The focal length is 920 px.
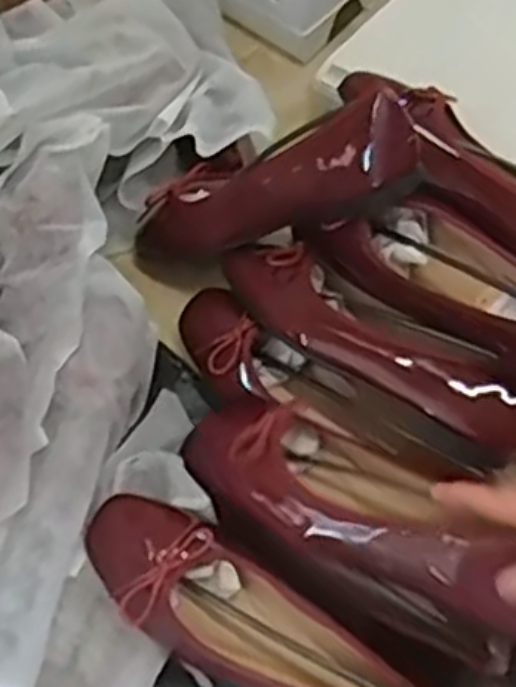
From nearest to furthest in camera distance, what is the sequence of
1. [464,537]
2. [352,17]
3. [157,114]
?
1. [464,537]
2. [157,114]
3. [352,17]

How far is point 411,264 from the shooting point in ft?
2.029

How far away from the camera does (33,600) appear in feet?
1.849

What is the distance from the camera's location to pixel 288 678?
59.6 cm

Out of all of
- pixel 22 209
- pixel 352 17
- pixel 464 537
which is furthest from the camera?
pixel 352 17

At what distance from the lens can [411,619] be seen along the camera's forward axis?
0.591 m

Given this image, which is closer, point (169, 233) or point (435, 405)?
point (435, 405)

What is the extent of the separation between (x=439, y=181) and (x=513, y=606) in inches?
11.35

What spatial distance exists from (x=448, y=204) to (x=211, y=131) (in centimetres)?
20.3

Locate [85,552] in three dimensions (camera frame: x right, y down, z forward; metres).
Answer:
(-0.111, 0.134, 0.613)

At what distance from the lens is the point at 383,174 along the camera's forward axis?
0.590 metres

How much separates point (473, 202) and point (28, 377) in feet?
1.076

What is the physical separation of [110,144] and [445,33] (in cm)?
28.7

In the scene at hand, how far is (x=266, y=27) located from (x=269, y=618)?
1.676 ft

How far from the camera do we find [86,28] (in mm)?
681

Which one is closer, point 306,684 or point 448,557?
point 448,557

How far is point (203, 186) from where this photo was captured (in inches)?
27.46

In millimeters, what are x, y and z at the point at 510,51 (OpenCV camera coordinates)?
(210, -242, 733)

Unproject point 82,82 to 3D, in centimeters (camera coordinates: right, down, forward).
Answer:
(-11.9, -17.6, 60.7)

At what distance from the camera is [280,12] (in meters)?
0.791

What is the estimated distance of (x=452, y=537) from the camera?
53.4 cm

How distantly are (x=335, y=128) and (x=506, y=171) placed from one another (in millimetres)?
140

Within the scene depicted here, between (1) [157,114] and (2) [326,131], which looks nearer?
(2) [326,131]
